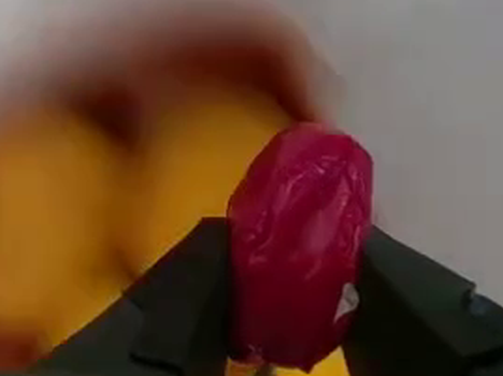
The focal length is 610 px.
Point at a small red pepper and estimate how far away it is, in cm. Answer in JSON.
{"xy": [298, 245], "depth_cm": 8.7}
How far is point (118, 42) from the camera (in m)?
0.198
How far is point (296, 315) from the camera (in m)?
0.088
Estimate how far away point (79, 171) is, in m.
0.170
